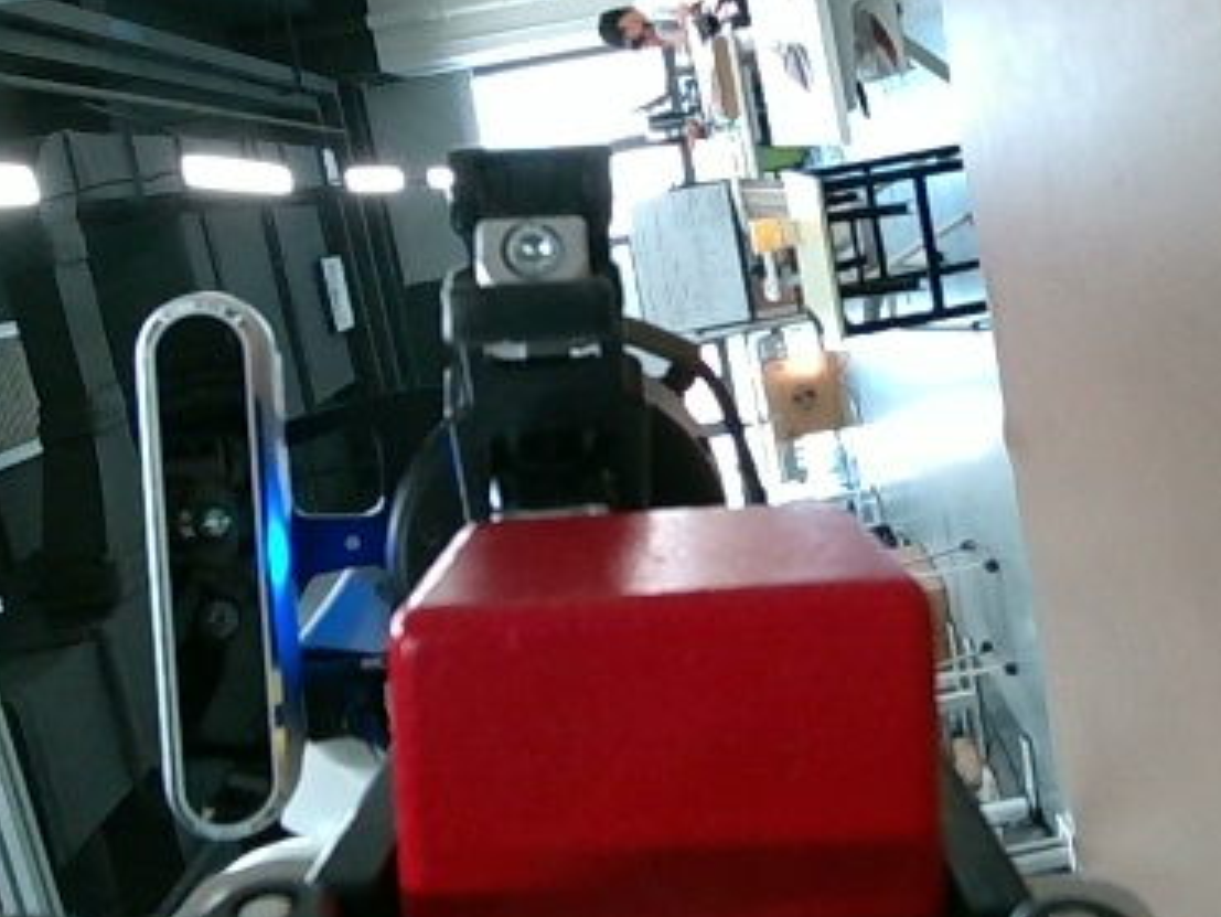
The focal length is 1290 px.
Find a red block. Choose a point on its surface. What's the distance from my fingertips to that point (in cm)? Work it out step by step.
Where the fingertips would meet: pixel (691, 802), depth ≈ 16.4 cm
Red block: pixel (670, 713), depth ≈ 12.0 cm
Ahead = object depth − fingertip depth = 12.0 − 16.4 = -4.4 cm
Right of the fingertips ≈ 0.1 cm
Down from the fingertips ≈ -2.4 cm
Straight-line distance = √(ahead² + right² + down²) = √((-4.4)² + 0.1² + (-2.4)²) = 5.0 cm
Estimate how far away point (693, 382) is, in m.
0.326
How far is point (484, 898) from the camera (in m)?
0.119
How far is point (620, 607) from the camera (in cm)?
12.2
